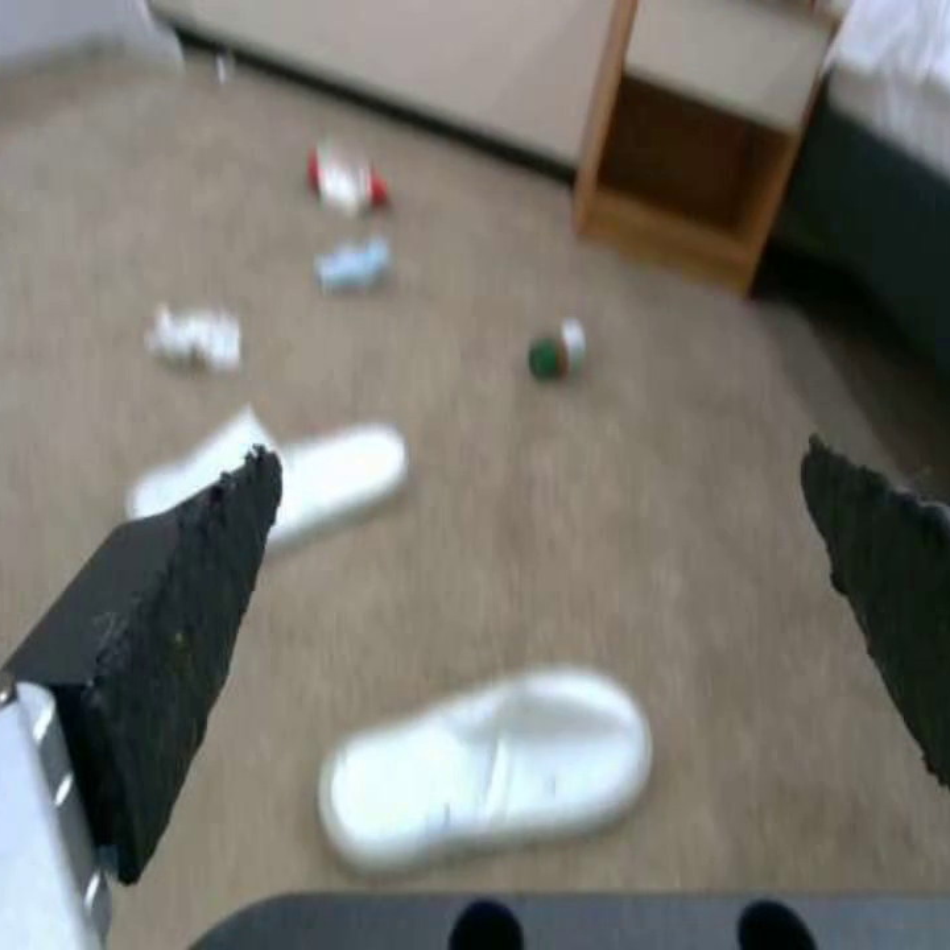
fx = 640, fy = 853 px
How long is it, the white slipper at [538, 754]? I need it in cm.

Approximately 26.1 cm.

